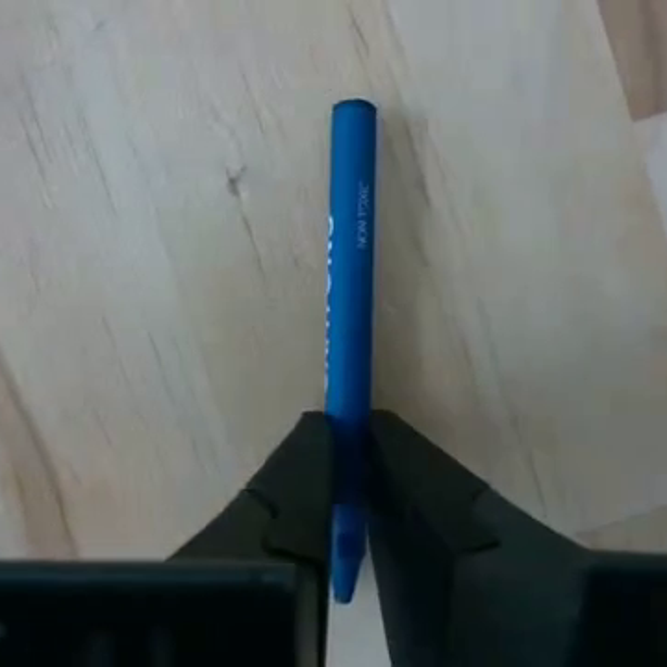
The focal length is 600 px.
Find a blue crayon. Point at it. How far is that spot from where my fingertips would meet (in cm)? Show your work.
Where the fingertips would meet: at (354, 444), depth: about 11.0 cm
Blue crayon: at (349, 315), depth: about 9.2 cm
Ahead = object depth - fingertip depth = 9.2 - 11.0 = -1.8 cm
Right of the fingertips: about -0.2 cm
Down from the fingertips: about -2.3 cm
Straight-line distance = sqrt(ahead^2 + right^2 + down^2) = sqrt((-1.8)^2 + (-0.2)^2 + (-2.3)^2) = 2.9 cm
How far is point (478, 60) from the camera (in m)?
0.10
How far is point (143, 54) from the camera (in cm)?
9.7
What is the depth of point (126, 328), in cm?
10.0
